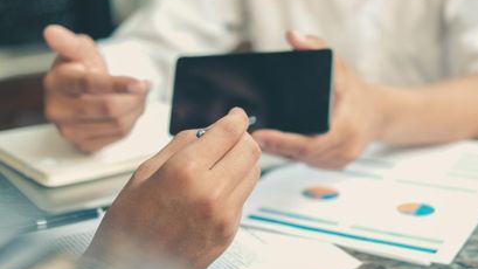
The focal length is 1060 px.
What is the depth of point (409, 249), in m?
0.89
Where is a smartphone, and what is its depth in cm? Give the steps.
Position in the image: (255, 90)
Opposite edges: (173, 91), (331, 89)
Size in pixels = √((331 − 173)² + (91 − 89)²) = 158 px
True size ≈ 14.7 cm
Distance = focal length × true size ÷ size in pixels = 1060 × 14.7 ÷ 158 = 98.6 cm
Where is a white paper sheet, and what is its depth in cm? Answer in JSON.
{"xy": [241, 264], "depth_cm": 87.3}
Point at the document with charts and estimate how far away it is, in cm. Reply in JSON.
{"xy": [388, 200], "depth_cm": 98.2}
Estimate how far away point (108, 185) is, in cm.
104.3
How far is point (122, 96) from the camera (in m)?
1.08
